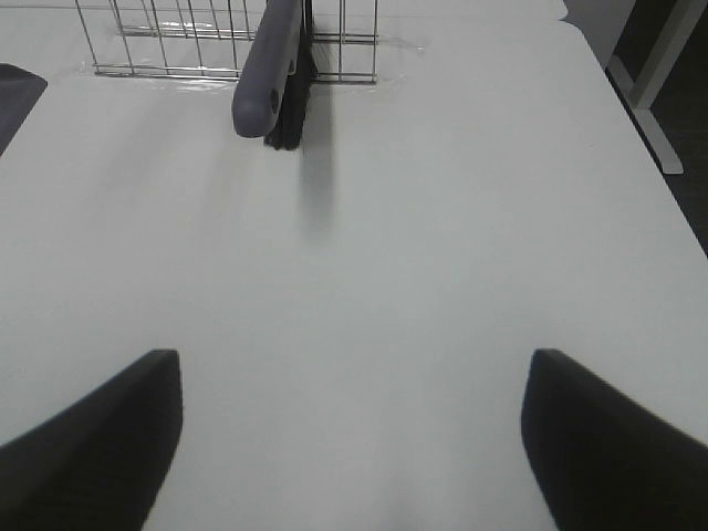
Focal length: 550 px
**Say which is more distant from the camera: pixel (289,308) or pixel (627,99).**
pixel (627,99)

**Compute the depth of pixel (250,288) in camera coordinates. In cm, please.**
41.5 centimetres

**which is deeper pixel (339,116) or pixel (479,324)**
pixel (339,116)

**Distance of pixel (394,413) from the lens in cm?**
35.4 centimetres

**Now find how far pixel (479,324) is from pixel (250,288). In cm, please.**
17.1 centimetres

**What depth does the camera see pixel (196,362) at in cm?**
37.4 centimetres

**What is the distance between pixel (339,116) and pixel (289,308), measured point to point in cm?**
23.4 centimetres

